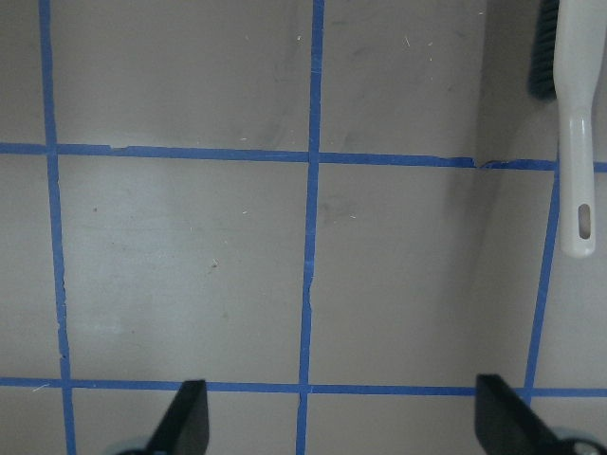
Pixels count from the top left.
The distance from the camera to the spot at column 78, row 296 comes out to 44 centimetres.
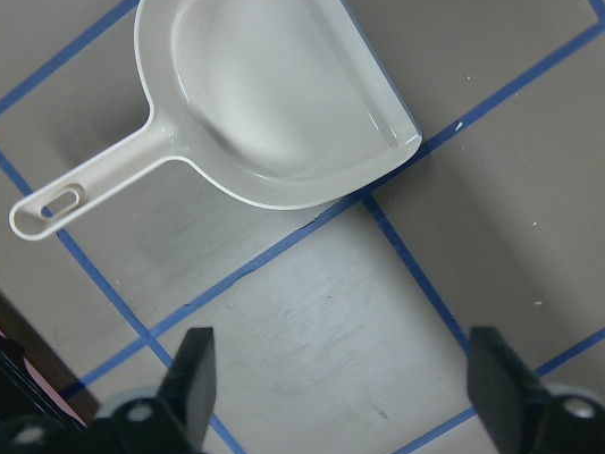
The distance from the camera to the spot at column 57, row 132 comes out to 45 centimetres.
